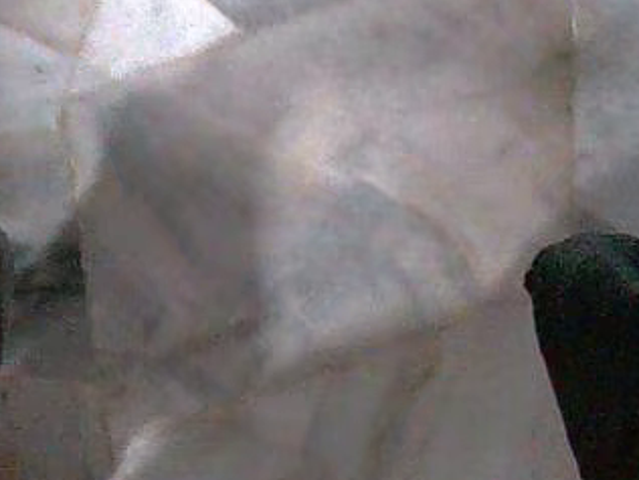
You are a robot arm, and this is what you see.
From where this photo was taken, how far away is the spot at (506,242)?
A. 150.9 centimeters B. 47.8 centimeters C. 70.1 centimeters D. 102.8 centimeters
C
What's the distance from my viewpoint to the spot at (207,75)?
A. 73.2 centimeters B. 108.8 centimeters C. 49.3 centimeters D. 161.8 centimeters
A
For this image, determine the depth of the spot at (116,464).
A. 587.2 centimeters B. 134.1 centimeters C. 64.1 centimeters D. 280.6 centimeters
C
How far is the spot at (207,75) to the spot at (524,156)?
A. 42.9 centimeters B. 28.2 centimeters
B
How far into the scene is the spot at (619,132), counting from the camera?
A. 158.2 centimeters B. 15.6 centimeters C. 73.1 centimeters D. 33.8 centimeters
C
